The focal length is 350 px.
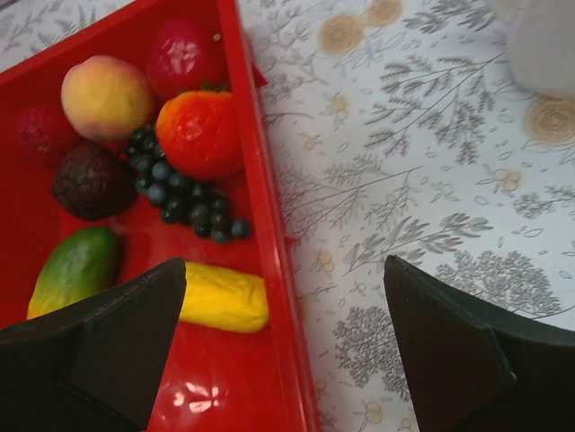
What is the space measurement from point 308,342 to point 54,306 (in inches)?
8.57

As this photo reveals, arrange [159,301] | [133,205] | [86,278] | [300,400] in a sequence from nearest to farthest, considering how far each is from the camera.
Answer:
[159,301]
[300,400]
[86,278]
[133,205]

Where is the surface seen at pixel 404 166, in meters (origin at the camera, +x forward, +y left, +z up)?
(0.274, -0.091, 0.042)

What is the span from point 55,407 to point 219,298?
18.6cm

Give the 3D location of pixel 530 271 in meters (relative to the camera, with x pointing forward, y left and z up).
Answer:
(0.235, -0.163, -0.034)

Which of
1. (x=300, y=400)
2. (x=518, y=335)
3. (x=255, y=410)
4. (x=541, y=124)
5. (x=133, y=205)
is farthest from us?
(x=133, y=205)

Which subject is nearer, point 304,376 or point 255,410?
point 304,376

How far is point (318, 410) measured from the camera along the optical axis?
0.268m

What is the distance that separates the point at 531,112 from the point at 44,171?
1.470 ft

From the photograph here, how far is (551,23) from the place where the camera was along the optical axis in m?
0.184

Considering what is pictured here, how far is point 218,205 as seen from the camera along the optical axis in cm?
29.4

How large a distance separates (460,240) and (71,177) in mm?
320

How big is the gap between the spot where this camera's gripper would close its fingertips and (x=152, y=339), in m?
0.059

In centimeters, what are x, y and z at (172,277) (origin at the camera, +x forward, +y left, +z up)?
(13.2, 4.3, -2.2)

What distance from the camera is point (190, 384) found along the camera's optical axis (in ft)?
0.997

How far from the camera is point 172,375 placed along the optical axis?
0.311m

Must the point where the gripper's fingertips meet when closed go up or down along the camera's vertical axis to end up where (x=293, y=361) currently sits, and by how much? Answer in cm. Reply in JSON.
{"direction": "down", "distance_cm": 6.3}

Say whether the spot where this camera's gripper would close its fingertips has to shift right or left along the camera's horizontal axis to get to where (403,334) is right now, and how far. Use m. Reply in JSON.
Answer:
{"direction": "right", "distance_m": 0.042}

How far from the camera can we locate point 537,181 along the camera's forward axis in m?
0.241

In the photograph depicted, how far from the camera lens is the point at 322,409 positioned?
0.267 m

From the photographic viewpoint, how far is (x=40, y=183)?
360mm

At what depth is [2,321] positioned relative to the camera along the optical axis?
0.932 feet

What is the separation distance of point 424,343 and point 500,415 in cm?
3.6

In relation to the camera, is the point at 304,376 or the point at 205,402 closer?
the point at 304,376

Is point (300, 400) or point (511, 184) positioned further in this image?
point (511, 184)

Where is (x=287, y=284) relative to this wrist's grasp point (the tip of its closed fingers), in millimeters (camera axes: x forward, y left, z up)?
(66, -1, -20)

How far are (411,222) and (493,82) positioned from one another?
0.395 ft
